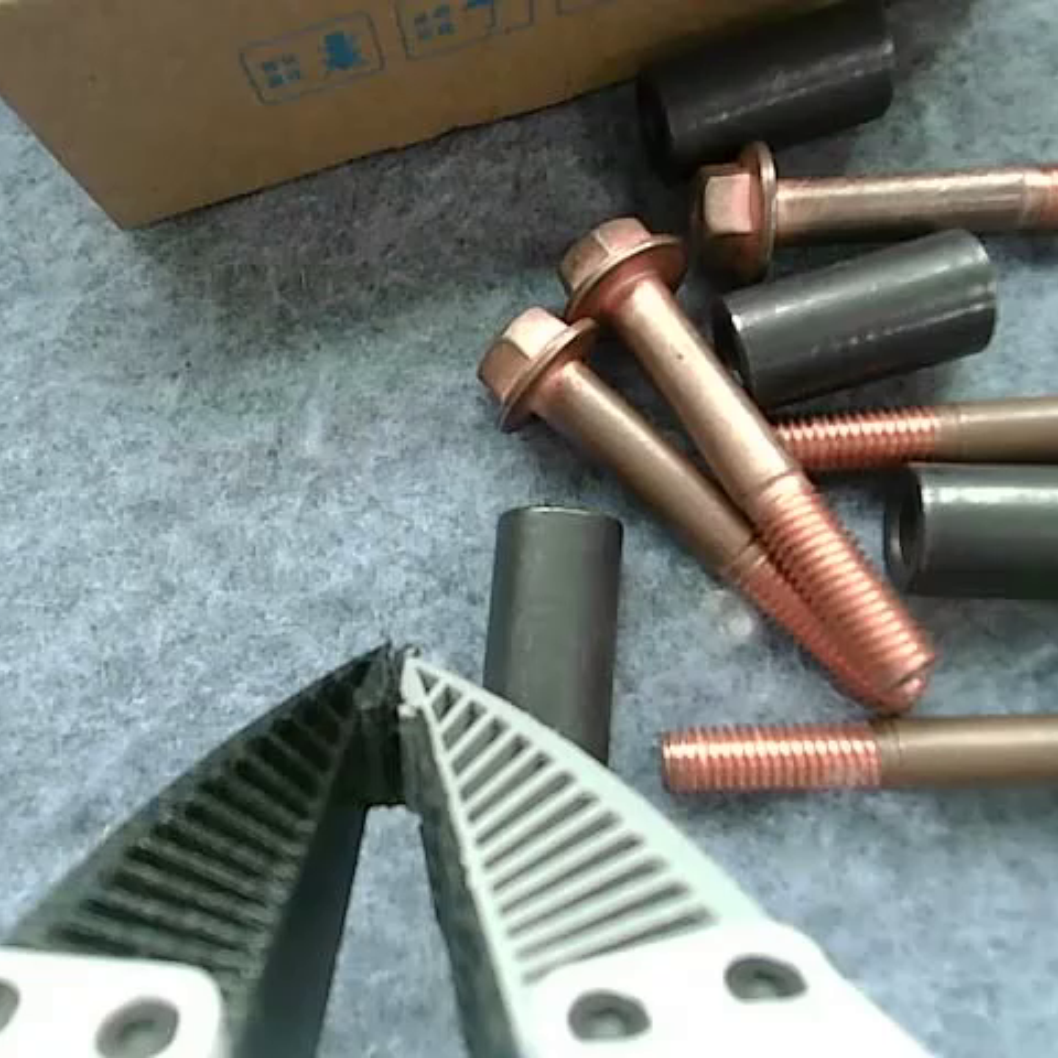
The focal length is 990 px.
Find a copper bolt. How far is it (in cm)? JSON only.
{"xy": [620, 270], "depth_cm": 14.0}
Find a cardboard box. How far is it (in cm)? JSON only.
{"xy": [173, 104], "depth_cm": 14.3}
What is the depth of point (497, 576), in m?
0.138
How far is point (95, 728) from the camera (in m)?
0.152
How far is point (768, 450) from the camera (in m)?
0.133
